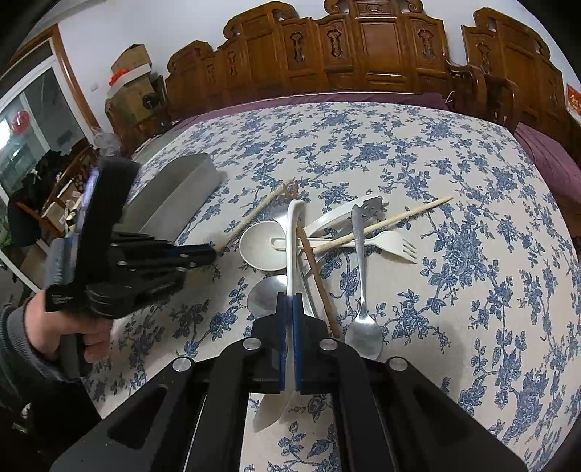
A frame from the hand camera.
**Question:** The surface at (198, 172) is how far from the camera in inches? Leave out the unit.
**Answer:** 12.2

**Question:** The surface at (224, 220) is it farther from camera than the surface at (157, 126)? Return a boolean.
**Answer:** False

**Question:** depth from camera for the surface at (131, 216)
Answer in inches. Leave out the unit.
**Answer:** 12.8

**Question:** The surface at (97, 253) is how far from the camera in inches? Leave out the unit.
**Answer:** 4.2

